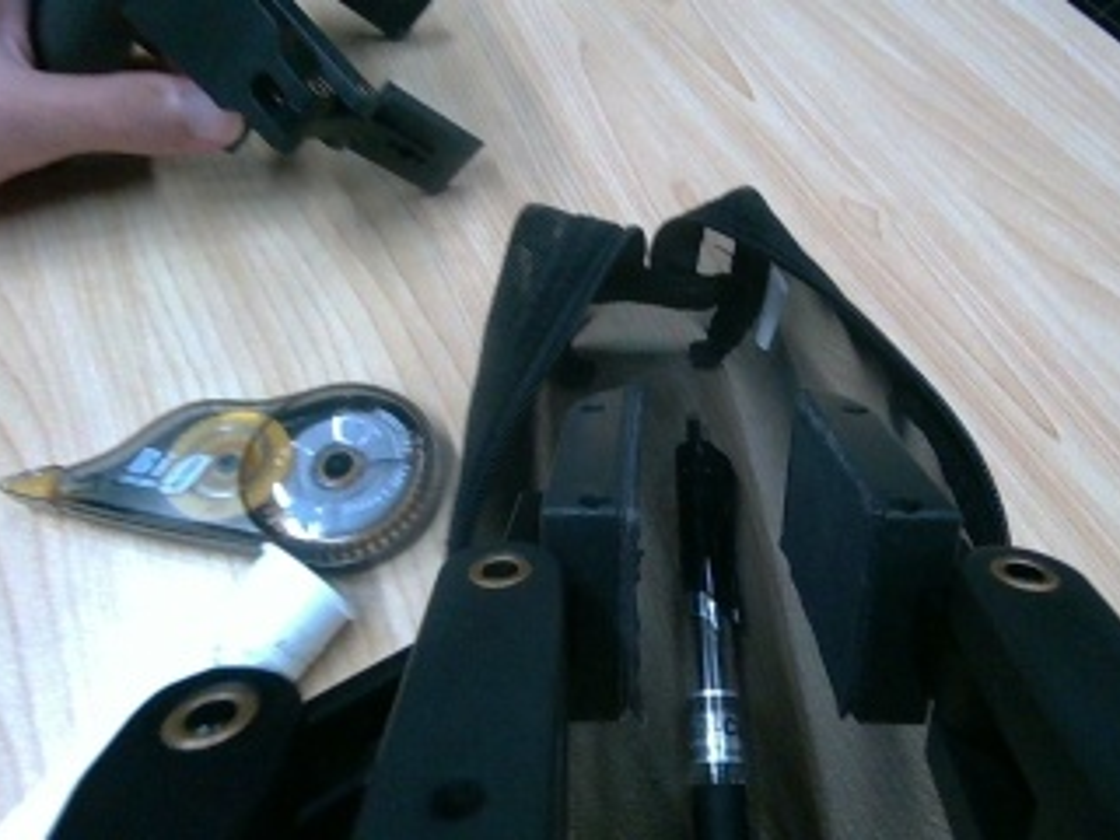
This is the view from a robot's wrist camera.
nearer item, the correction tape roller vs the case: The case.
the correction tape roller len: 0.104 metres.
real distance the case at (512, 351) to the correction tape roller at (299, 467): 0.084 metres.
the black pen distance to camera: 0.179 metres.
